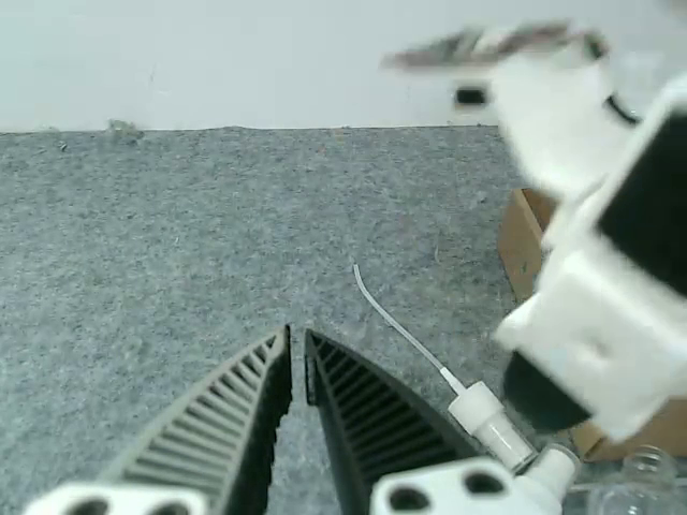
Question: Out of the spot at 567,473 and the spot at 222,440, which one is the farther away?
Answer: the spot at 567,473

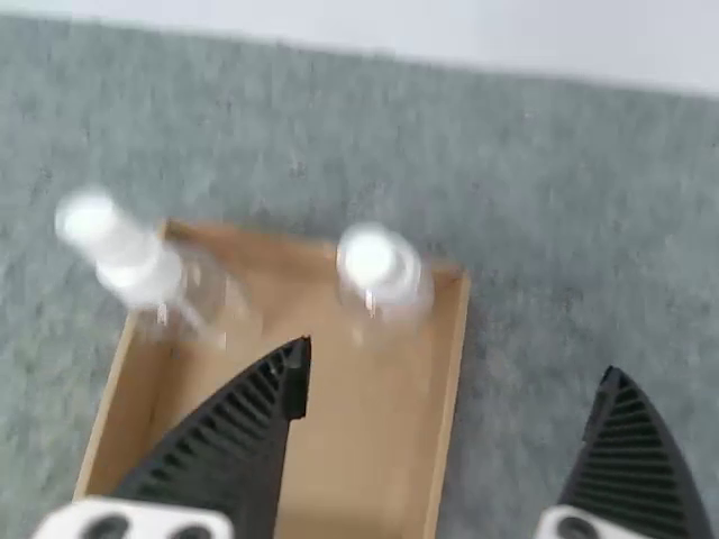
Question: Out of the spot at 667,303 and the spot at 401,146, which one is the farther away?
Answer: the spot at 401,146

